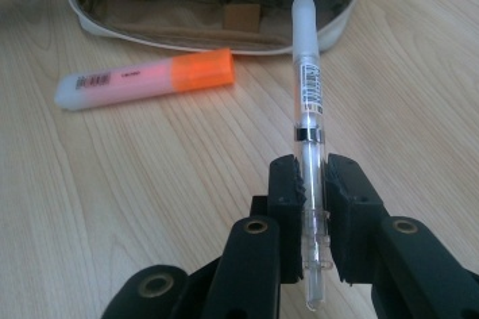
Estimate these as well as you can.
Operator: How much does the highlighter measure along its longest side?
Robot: 11.9 cm
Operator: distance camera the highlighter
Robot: 18.8 cm
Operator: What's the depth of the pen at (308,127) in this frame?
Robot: 9.3 cm
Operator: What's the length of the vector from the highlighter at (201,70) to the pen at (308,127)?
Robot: 12.3 cm
